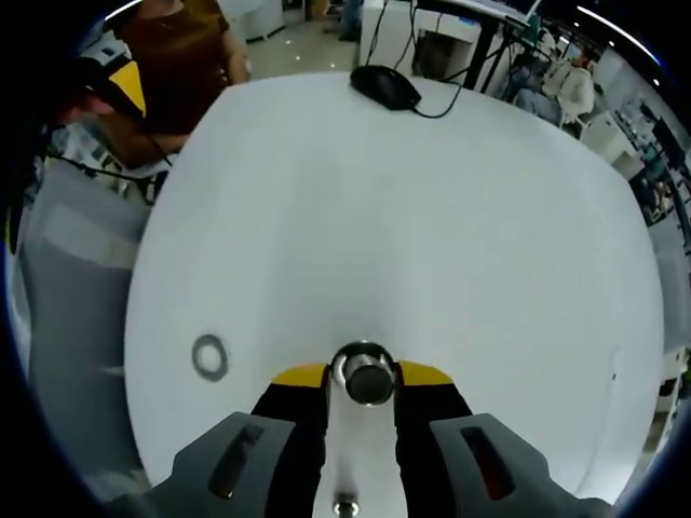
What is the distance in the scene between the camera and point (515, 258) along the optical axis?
17.0 centimetres

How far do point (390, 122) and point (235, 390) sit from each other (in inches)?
11.64

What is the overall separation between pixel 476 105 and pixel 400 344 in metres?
0.36

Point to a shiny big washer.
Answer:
(365,351)

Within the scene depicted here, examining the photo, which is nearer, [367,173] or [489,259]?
[489,259]

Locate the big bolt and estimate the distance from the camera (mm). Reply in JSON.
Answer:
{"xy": [368, 380], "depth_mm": 78}

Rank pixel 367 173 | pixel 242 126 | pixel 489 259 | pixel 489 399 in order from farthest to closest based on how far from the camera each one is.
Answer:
pixel 242 126
pixel 367 173
pixel 489 259
pixel 489 399

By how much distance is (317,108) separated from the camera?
0.23 metres

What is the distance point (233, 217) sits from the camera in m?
0.18

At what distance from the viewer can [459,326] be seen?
150 mm

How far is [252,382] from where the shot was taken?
0.13 meters

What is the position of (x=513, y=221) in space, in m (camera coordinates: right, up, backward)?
(0.156, 0.040, -0.183)

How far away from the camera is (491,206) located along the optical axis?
0.19m

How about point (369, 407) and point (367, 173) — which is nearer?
point (369, 407)

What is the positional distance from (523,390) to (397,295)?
0.463 ft

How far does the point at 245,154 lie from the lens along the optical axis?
8.05 inches

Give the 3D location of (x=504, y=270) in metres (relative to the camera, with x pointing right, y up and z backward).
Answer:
(0.129, -0.006, -0.165)

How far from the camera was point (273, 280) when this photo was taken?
160 mm

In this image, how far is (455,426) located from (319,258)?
138 mm
